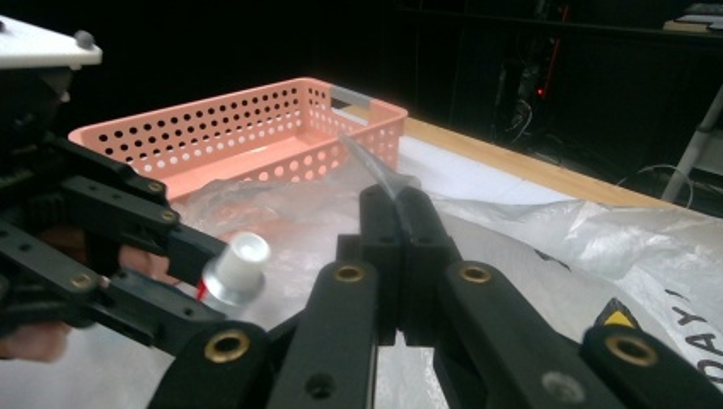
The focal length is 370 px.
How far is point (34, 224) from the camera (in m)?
0.157
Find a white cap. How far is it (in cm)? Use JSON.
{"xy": [237, 263], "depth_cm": 12.8}
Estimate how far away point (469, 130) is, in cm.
160.8
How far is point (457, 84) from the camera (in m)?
1.399
